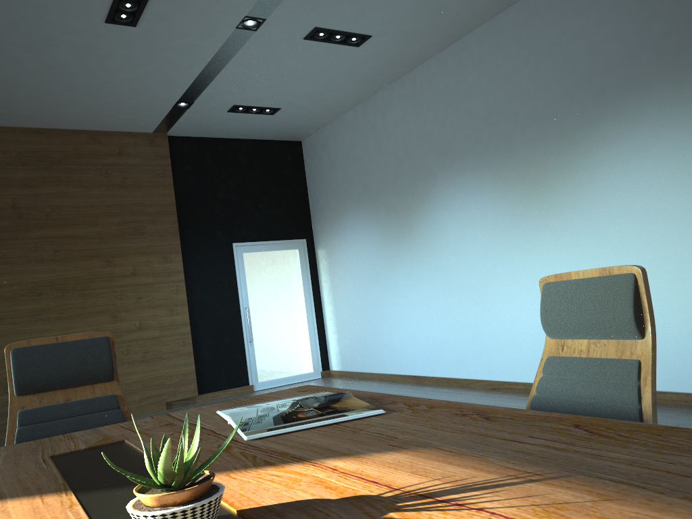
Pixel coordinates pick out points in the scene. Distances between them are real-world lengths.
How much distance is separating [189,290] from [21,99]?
10.0ft

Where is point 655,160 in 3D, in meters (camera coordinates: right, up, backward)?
(2.41, 0.98, -4.65)

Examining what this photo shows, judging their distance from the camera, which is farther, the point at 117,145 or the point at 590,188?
the point at 117,145

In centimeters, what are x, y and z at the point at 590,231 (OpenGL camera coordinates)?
(212, 48, -519)

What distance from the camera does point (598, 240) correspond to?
514 centimetres

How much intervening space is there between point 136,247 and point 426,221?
3.79m

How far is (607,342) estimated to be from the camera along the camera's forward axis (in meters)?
1.74

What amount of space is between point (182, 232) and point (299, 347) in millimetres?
2432

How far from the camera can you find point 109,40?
17.6ft

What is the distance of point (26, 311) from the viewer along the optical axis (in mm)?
7130

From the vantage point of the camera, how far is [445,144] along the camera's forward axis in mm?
6647

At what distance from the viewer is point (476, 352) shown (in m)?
6.53

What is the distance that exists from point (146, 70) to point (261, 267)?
3.47m

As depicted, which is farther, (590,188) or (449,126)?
(449,126)

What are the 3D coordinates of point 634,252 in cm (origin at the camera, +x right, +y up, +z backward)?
(235, 28, -487)

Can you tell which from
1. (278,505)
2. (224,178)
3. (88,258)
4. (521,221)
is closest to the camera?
(278,505)

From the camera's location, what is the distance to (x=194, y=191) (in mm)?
8435

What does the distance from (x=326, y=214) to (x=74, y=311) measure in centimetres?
371

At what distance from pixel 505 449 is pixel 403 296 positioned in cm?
642

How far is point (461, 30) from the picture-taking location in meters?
6.09

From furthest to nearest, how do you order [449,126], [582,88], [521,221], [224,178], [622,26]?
1. [224,178]
2. [449,126]
3. [521,221]
4. [582,88]
5. [622,26]

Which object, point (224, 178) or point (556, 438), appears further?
point (224, 178)

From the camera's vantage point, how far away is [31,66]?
18.7 feet
